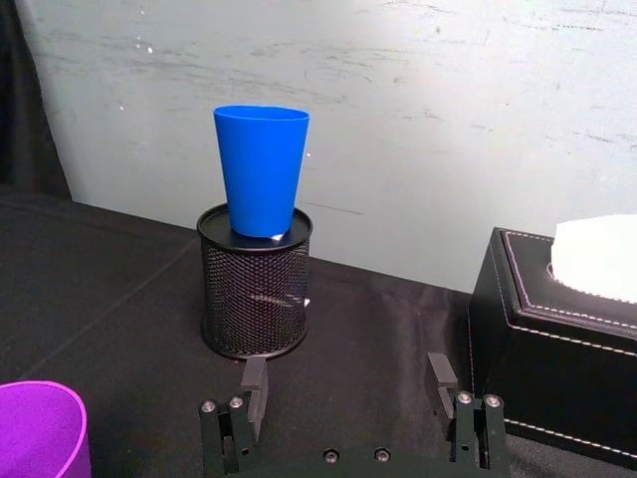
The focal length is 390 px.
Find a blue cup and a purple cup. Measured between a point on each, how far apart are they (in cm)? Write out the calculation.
Blue cup: pixel (260, 138), depth ≈ 23.4 cm
Purple cup: pixel (43, 413), depth ≈ 16.9 cm
Difference across the image ≈ 16.1 cm
Depth difference = 23.4 - 16.9 = 6.5 cm
Total distance = √(difference across the image² + depth difference²) = √(16.1² + 6.5²) = 17.4 cm
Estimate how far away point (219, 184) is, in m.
0.78
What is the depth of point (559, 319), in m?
0.21
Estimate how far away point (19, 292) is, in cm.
34.7
